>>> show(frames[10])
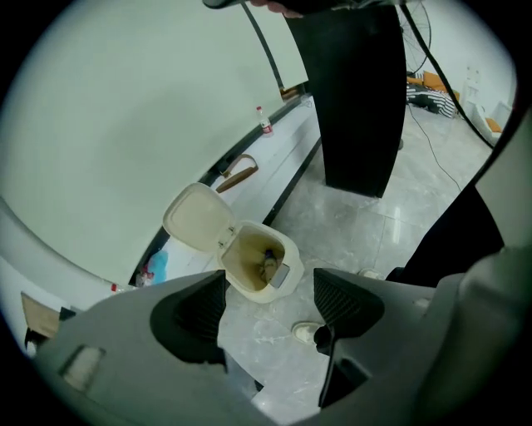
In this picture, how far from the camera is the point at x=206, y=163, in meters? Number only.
0.612
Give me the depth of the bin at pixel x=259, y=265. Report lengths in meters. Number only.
0.655
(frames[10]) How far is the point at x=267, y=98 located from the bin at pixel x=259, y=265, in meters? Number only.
1.163
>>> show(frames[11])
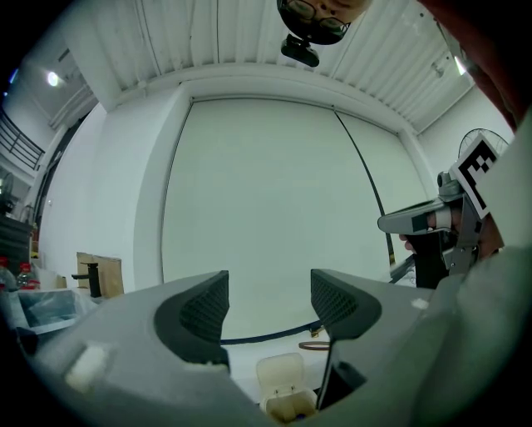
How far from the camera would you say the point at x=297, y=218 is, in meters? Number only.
0.781
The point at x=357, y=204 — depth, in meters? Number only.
0.903
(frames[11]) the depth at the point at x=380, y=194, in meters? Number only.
1.001
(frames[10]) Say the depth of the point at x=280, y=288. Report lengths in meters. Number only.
0.292
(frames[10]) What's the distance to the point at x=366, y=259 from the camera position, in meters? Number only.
0.533
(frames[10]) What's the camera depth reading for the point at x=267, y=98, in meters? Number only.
0.759
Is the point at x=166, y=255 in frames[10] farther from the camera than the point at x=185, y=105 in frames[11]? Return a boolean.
False
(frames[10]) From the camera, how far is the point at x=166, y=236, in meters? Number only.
0.616
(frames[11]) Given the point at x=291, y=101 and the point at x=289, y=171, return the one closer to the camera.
point at x=289, y=171
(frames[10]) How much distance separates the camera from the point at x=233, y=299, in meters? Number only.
0.646
